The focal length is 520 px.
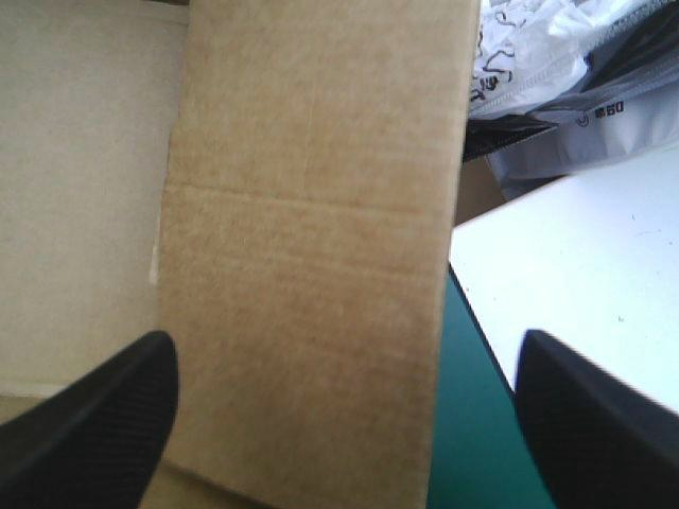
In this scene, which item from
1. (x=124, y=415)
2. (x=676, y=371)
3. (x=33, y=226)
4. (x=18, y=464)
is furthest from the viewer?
(x=676, y=371)

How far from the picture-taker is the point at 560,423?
100 mm

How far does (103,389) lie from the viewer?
0.299ft

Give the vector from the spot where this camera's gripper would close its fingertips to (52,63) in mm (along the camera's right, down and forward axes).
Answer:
(-126, -105, 108)

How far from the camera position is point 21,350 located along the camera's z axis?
0.226 metres

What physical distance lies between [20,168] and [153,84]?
0.067 metres

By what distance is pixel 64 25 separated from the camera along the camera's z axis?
0.232 m

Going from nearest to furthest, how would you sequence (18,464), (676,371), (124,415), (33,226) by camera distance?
(18,464) → (124,415) → (33,226) → (676,371)

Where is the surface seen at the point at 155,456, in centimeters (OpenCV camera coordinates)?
(-3.8, 4.7, 10.9)

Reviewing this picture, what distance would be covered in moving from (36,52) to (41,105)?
23 millimetres

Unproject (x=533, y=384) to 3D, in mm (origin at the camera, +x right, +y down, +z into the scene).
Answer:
(41, 33, 112)

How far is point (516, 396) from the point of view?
0.123 metres

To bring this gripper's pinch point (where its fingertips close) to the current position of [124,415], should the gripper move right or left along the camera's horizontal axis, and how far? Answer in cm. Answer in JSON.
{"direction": "left", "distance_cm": 4.0}

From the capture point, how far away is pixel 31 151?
0.751ft

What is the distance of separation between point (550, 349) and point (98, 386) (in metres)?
0.086

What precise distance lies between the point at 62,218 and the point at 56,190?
1.3 centimetres

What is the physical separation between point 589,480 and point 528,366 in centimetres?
2.7

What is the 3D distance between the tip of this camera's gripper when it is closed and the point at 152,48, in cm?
18.1

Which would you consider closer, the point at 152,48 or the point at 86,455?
the point at 86,455

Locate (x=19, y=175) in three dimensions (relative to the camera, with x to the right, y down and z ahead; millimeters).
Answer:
(-138, -24, 229)

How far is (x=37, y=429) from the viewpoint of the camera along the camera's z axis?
7.9 cm

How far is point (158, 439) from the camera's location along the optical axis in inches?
4.34

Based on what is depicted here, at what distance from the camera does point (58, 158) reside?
0.754 ft

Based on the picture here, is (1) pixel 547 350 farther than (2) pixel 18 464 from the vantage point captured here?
Yes

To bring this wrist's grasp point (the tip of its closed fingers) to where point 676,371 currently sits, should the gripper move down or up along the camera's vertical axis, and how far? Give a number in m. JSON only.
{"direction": "down", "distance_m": 0.047}

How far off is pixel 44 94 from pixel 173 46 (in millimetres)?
59

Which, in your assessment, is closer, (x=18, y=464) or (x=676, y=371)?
(x=18, y=464)
